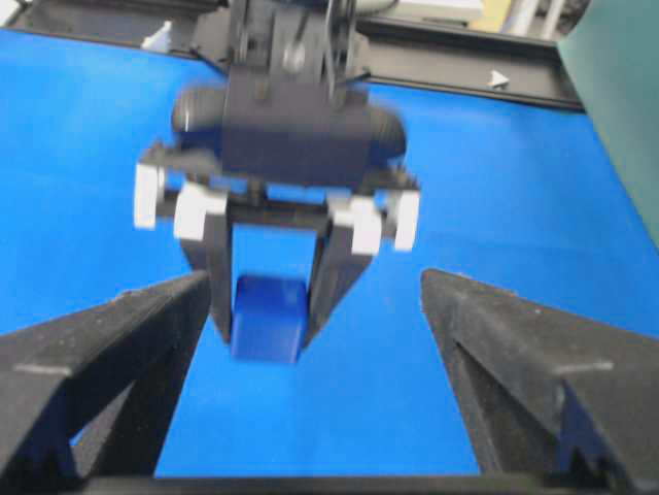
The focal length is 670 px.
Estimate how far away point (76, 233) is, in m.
0.51
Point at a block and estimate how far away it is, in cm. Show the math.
Location: (269, 327)
Edge pixels: (234, 316), (306, 323)
Apparent span = √((306 − 234)² + (323 − 316)²) = 72 px
Physical span ≈ 3.2 cm
Depth = focal length × physical span / apparent span = 670 × 3.2 / 72 = 29.8 cm
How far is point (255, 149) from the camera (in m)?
0.25
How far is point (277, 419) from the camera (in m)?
0.42
